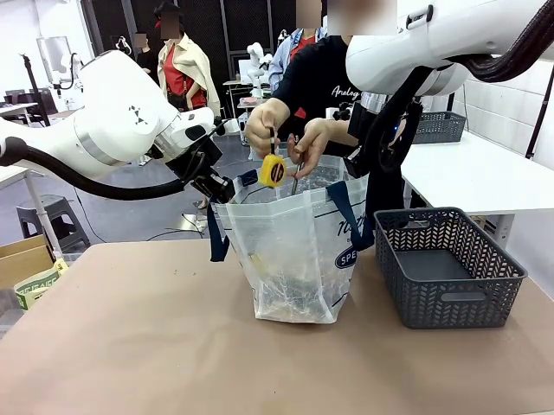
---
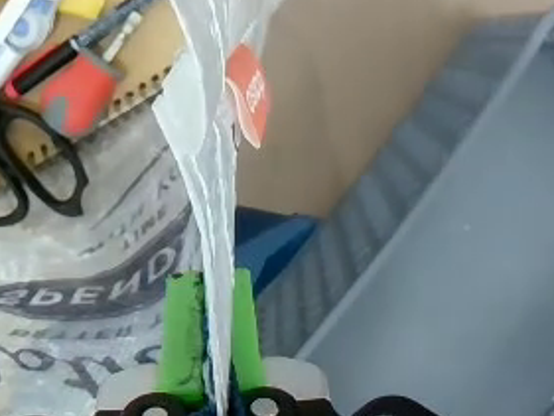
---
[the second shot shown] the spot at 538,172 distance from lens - 403 millimeters.
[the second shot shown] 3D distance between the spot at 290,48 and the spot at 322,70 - 21 millimeters.
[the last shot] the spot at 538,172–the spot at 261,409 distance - 338 millimeters.
